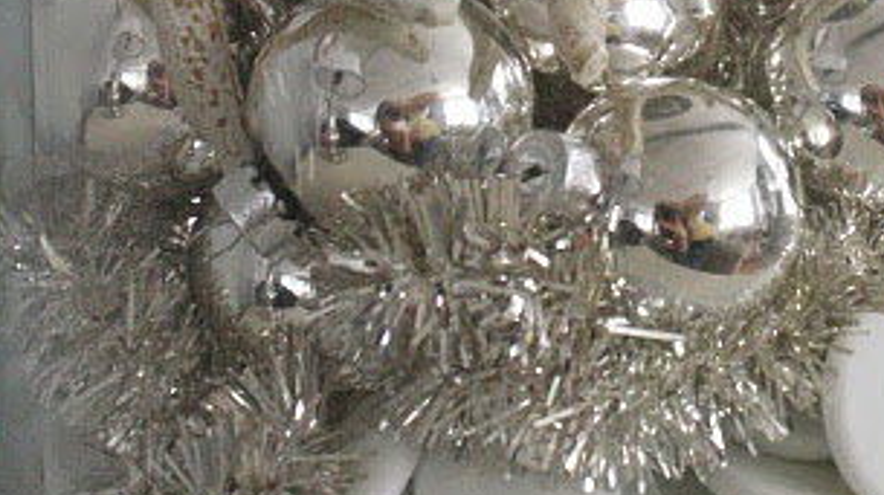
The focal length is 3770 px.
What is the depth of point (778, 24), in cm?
73.6
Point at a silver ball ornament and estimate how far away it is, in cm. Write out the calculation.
Pixel: (384, 102)
Endpoints: (247, 117), (531, 85)
Size in pixels = √((531 − 247)² + (117 − 85)²) = 286 px
Physical size ≈ 5.1 cm
Distance = focal length × physical size ÷ size in pixels = 3770 × 5.1 ÷ 286 = 67.2 cm
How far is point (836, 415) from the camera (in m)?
0.691
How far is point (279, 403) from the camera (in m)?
0.675
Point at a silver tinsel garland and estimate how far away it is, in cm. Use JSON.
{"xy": [618, 351], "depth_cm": 67.4}
